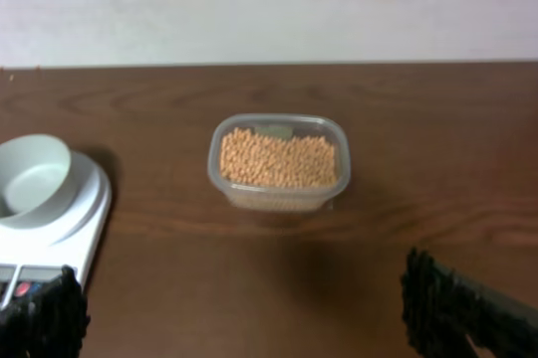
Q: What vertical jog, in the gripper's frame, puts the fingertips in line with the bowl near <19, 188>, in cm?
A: Down by 10.9 cm
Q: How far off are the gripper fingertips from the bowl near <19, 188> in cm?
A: 41.0 cm
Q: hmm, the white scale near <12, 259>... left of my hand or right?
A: Left
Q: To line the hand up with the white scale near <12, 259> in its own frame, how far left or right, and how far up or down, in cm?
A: Left by 25.6 cm / down by 16.7 cm
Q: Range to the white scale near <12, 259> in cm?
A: 36.8 cm
